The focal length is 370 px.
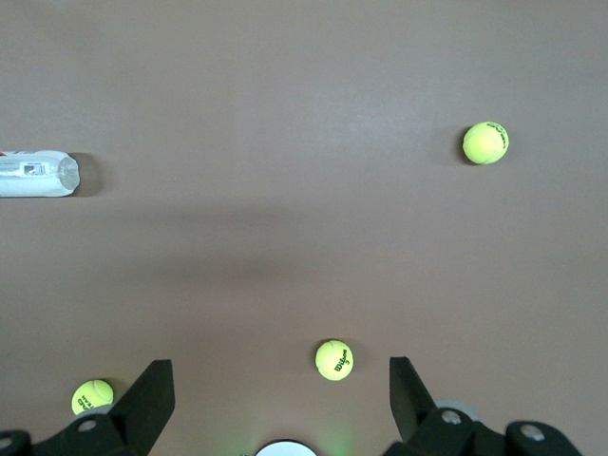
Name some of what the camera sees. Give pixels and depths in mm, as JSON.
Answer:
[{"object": "can", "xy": [38, 173], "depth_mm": 573}]

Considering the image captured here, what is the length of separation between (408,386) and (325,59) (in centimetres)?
57.9

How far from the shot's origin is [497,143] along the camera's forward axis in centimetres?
56.8

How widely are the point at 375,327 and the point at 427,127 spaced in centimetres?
37.2

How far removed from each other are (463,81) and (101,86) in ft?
1.977

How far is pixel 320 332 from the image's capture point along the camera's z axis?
697mm

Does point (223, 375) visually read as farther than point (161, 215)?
Yes

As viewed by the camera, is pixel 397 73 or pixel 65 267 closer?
pixel 397 73

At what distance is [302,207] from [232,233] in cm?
13.4

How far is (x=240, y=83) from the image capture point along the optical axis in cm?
60.7

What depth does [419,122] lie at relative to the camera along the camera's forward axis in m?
0.618

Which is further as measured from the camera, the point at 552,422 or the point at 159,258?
the point at 552,422

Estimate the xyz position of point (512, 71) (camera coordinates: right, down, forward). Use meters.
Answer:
(0.339, -0.260, 0.599)

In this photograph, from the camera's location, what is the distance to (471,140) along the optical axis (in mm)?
585

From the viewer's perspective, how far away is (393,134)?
0.622 m

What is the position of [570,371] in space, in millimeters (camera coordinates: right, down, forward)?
(516, 278, 710)

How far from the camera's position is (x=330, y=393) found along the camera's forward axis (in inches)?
28.50

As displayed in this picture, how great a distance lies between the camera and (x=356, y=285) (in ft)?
2.223
